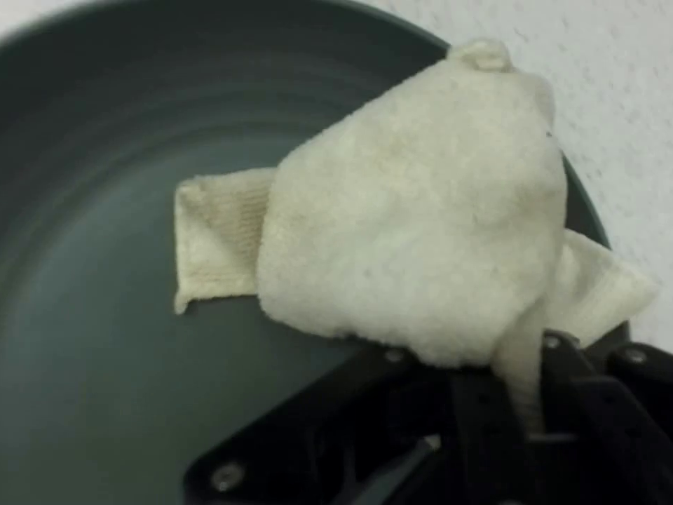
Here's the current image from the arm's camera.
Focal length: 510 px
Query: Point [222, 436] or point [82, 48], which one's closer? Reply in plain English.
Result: Point [82, 48] is closer to the camera.
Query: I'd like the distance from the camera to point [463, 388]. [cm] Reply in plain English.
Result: 9.9 centimeters, roughly.
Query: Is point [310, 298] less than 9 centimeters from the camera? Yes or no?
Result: no
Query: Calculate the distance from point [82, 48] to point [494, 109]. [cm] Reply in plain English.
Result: It comes to 11.7 centimeters.
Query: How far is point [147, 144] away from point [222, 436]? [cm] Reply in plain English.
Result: Estimated: 9.9 centimeters.
